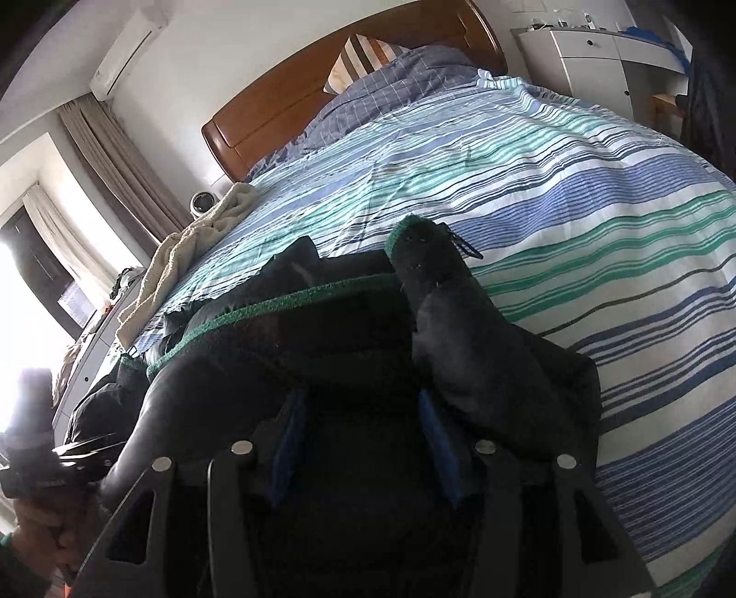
The point at (339,124) is how far from the camera? Tell me briefly.
Answer: The point at (339,124) sits 100.5 centimeters from the camera.
Range to the point at (327,121)? Use a full sentence.
Answer: The distance between the lens and the point at (327,121) is 105.7 centimeters.
Depth to the jacket at (478,359), please. Use a full sentence.
Answer: The jacket at (478,359) appears at a camera distance of 9.2 centimeters.
Work out which of the wooden headboard at (276,106) and the point at (454,114) is closer to the camera. Use a full sentence.
Answer: Weighing the wooden headboard at (276,106) against the point at (454,114) for camera distance, the nearer is the point at (454,114).
Could you estimate how far the point at (485,385) is from the camera? Use a full sentence.
Answer: The camera is separated from the point at (485,385) by 8.9 centimeters.
Any idea how far the wooden headboard at (276,106) is from the jacket at (478,359)? Use a full sentence.
Answer: The straight-line distance between the wooden headboard at (276,106) and the jacket at (478,359) is 169.4 centimeters.
which of the point at (369,539) and the point at (530,194) does the camera see from farther away
Use a full sentence.
Answer: Depth comparison of the point at (369,539) and the point at (530,194): the farther is the point at (530,194).
